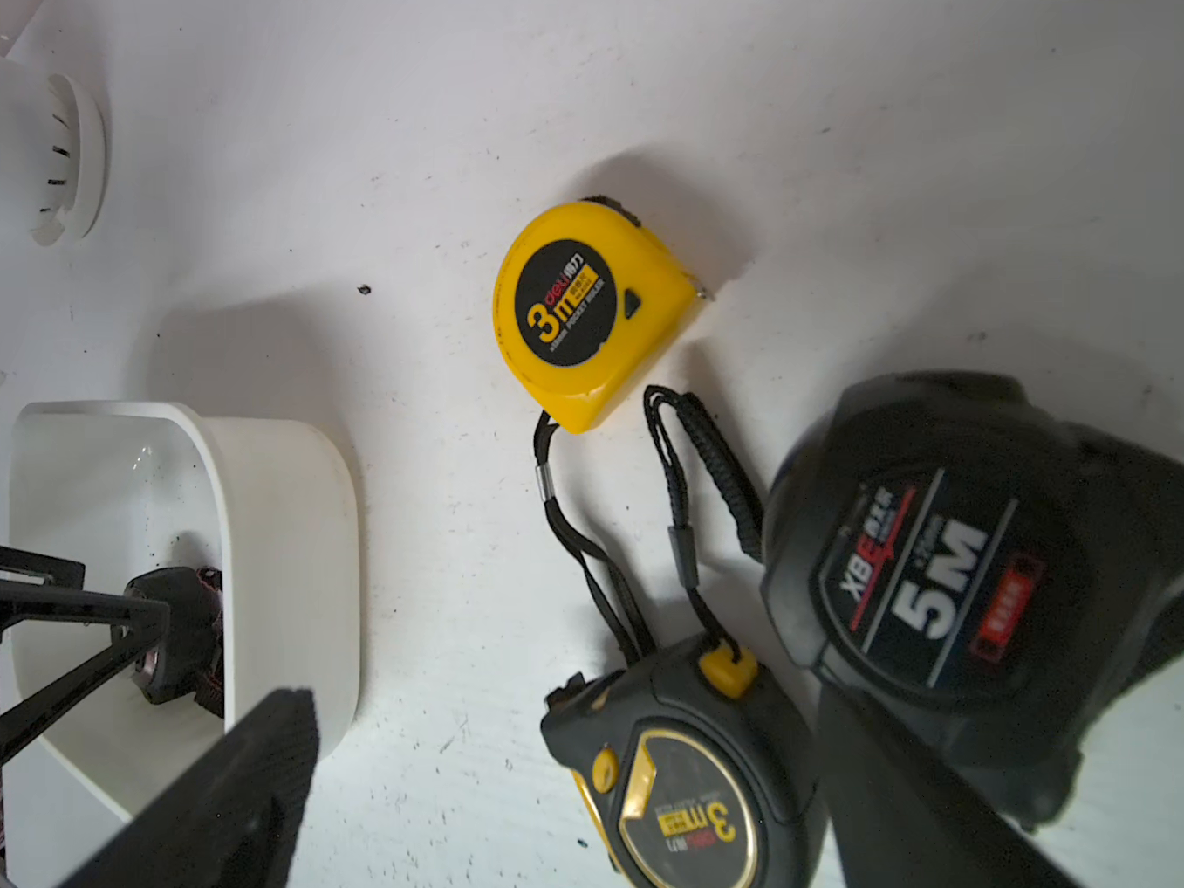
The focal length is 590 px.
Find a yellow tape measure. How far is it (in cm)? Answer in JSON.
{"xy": [597, 295], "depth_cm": 16.9}
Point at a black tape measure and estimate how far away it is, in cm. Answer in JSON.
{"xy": [684, 746], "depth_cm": 14.6}
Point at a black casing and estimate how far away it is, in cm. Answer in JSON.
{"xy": [1155, 521], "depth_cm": 9.9}
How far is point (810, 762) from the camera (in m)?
0.146
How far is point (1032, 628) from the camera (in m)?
0.105
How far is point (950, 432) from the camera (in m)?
0.110
